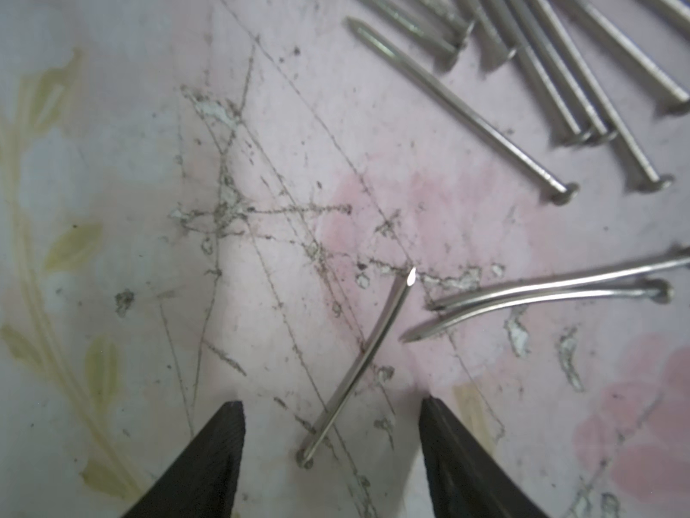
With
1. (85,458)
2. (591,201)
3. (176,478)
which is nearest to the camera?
(176,478)

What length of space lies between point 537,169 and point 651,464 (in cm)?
10.1

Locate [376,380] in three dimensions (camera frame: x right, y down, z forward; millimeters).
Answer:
(10, 38, 99)

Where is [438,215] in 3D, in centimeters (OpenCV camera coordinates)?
(2.8, -1.2, 8.8)

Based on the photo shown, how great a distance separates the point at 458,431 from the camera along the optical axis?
3.14 inches

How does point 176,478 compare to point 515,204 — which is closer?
point 176,478

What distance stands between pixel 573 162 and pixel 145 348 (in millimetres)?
145

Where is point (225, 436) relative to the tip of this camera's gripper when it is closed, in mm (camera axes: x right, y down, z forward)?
(-29, -2, -15)

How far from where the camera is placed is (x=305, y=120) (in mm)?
83

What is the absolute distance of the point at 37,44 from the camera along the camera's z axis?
0.263ft

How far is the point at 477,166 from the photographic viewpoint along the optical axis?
8.5cm

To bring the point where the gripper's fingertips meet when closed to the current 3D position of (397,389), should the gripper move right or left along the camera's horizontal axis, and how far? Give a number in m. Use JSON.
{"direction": "right", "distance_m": 0.022}

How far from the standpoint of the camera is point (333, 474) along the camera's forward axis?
0.351ft

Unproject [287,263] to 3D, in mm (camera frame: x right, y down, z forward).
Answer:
(-18, 1, 92)

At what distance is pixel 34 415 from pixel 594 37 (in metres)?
0.215

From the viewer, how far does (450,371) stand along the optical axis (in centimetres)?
9.8

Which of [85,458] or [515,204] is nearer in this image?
[515,204]

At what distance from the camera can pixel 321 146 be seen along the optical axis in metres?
0.085

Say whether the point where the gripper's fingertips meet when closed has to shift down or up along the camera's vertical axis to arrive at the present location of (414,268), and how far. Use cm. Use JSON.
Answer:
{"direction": "up", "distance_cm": 4.6}

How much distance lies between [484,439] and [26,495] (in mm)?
179

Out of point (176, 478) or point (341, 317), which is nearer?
point (176, 478)

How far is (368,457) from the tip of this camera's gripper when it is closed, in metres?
0.023

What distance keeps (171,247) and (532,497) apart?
0.483 feet

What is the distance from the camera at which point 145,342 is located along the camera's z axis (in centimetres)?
9.8

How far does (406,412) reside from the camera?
0.332 ft

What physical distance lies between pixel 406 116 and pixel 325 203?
0.032 meters

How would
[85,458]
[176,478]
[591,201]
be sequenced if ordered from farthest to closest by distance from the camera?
[85,458]
[591,201]
[176,478]
